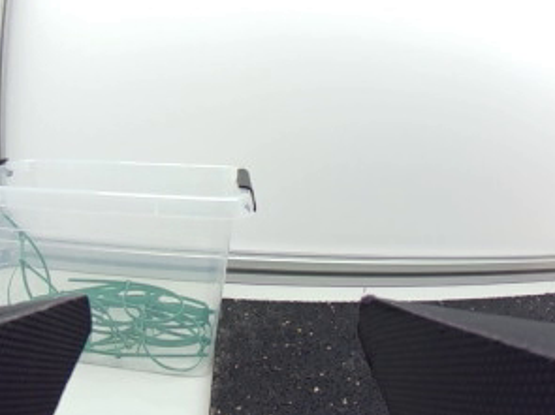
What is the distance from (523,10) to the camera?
60.4 centimetres

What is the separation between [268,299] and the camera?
1.843 ft

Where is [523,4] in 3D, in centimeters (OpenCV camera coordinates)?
(44.8, -34.7, 60.2)

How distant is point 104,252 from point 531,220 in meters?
0.715

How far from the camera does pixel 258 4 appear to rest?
1.863ft

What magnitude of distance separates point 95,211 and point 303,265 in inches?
14.42

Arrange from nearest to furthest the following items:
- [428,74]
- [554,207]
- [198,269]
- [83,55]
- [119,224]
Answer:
[119,224], [198,269], [83,55], [428,74], [554,207]

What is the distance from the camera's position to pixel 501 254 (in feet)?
2.294

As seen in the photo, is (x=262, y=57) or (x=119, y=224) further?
(x=262, y=57)

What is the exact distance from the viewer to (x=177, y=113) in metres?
0.594

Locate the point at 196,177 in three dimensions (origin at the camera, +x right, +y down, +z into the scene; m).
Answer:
(-0.093, -0.035, 0.484)

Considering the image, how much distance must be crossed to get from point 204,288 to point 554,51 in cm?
72.8

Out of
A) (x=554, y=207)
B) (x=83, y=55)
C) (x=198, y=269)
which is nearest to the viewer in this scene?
(x=198, y=269)

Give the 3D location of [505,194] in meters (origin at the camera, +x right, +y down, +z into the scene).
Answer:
(0.402, -0.020, 0.675)

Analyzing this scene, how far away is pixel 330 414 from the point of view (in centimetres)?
32.0

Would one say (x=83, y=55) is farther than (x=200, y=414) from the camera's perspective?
Yes

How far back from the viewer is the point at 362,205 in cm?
65.2

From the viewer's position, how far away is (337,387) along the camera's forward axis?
1.174ft

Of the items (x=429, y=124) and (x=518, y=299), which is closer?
(x=518, y=299)

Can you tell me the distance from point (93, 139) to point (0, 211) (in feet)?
0.996

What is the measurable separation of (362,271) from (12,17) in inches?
26.60

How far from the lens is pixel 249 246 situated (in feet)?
2.129

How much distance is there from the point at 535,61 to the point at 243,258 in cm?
60.8
